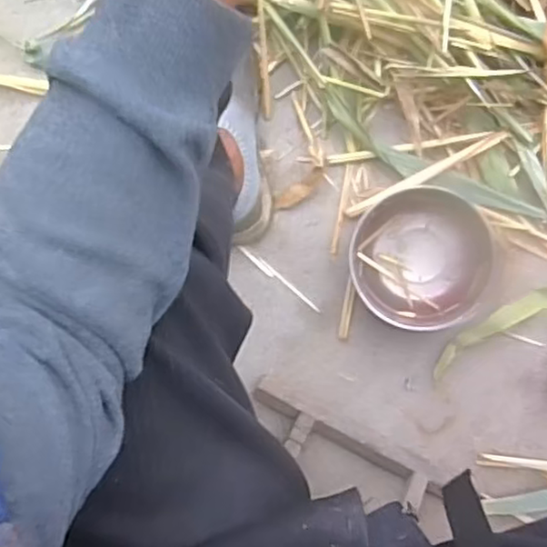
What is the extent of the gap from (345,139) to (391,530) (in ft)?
1.639

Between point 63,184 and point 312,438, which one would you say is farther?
point 312,438

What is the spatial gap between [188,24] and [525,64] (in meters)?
0.577

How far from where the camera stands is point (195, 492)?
45.0cm

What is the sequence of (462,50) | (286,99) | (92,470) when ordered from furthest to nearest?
(286,99) > (462,50) > (92,470)

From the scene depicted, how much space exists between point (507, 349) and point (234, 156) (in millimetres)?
396

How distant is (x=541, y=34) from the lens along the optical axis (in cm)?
69.5

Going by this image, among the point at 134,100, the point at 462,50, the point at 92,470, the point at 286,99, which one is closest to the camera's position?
the point at 134,100

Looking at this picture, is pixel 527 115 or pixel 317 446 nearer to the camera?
pixel 527 115

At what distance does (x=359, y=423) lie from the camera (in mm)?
855

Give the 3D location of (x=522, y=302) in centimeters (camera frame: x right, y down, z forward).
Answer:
(29.2, 3.4, 77.0)

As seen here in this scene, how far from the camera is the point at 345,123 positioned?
0.791 metres

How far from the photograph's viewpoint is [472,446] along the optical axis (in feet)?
2.780

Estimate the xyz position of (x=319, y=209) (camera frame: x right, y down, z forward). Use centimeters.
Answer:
(5.8, -8.1, 83.9)

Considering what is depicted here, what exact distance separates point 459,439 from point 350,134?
0.407 m

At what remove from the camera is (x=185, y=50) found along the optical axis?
0.276 m

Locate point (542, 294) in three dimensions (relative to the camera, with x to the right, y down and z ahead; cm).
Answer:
(31.5, 2.5, 76.9)

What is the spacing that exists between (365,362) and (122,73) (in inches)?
24.86

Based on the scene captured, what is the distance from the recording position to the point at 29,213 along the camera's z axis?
0.962ft

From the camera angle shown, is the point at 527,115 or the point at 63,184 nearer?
the point at 63,184

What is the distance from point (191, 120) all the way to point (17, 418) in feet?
0.462

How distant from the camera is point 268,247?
85.9 centimetres

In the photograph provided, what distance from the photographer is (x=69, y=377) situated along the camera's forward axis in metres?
0.297
